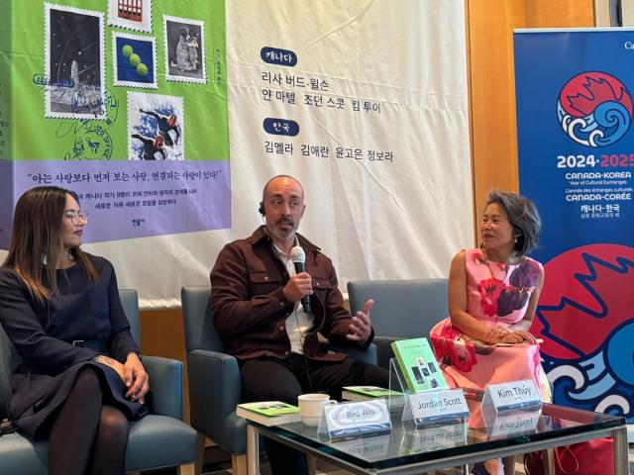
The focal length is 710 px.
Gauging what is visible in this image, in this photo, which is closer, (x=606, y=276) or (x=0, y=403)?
(x=0, y=403)

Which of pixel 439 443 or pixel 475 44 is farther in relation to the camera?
pixel 475 44

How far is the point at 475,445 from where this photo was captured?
67.4 inches

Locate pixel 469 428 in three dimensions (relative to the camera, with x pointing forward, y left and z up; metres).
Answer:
(1.87, -0.40, -0.50)

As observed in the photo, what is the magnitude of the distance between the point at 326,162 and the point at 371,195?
1.05 feet

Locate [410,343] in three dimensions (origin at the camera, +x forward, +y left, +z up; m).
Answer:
(2.13, -0.28, -0.32)

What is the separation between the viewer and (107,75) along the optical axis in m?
3.07

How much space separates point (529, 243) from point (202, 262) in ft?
4.78

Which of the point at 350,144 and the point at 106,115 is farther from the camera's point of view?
the point at 350,144

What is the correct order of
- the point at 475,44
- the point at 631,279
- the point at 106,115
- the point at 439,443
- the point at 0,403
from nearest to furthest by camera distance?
the point at 439,443 < the point at 0,403 < the point at 106,115 < the point at 631,279 < the point at 475,44

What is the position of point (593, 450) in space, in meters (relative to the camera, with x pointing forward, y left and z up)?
(2.25, -0.87, -0.67)

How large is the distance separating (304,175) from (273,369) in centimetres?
125

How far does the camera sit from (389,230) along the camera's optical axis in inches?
152

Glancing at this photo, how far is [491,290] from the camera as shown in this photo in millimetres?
2918

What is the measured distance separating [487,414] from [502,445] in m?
0.28

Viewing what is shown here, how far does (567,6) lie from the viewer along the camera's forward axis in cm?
434

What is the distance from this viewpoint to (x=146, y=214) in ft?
10.4

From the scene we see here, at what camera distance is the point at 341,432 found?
5.87 ft

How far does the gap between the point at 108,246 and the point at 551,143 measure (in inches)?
91.1

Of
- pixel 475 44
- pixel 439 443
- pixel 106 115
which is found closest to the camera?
pixel 439 443

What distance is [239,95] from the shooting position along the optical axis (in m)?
3.43

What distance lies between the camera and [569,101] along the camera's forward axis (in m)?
3.78

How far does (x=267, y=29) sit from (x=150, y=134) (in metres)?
0.83
